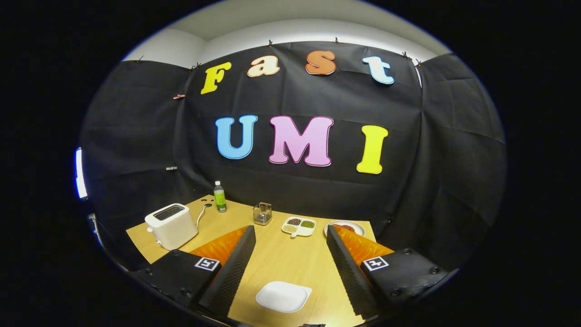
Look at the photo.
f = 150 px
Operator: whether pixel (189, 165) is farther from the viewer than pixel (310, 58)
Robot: Yes.
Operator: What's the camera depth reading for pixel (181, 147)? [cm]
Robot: 97.1 cm.
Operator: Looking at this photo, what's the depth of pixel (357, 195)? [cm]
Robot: 80.4 cm.
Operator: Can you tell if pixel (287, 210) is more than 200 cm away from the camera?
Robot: No.
